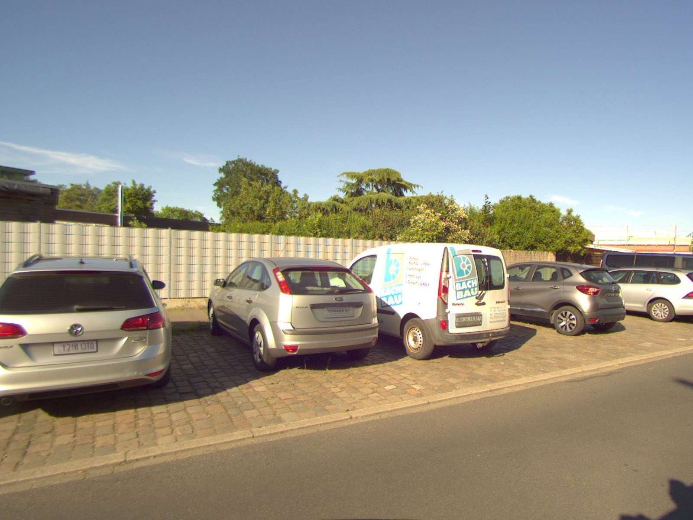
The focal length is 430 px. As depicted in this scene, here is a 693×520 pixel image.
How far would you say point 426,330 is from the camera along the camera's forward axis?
21.1ft

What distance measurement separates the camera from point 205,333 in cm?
791

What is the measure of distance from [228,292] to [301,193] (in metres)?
15.0

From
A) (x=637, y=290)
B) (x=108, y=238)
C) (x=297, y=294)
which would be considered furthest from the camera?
(x=637, y=290)

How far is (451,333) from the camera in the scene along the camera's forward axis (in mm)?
6344

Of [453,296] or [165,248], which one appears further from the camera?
[165,248]

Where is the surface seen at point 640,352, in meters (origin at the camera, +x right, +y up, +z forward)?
(5.20, -1.57, 7.20)

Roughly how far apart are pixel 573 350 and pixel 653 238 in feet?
105

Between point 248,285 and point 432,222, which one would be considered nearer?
point 248,285

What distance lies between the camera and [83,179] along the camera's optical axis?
6318cm

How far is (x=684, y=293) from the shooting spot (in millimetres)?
11080

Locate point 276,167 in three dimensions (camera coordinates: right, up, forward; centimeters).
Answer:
(-1259, 1602, 7850)

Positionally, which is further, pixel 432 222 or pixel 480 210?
pixel 480 210

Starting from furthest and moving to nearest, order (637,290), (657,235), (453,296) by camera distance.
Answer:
(657,235), (637,290), (453,296)

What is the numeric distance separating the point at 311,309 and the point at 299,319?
0.19 m

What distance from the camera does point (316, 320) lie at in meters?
5.58

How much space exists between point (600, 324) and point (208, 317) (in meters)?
8.88

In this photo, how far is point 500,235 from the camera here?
18032 millimetres

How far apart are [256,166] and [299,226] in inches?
2396

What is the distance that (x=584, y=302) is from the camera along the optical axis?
8.81 metres

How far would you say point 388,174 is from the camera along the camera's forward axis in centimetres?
2135

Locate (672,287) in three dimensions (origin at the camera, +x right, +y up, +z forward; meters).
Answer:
(9.09, -0.73, 11.30)

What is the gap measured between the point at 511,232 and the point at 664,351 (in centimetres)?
1091
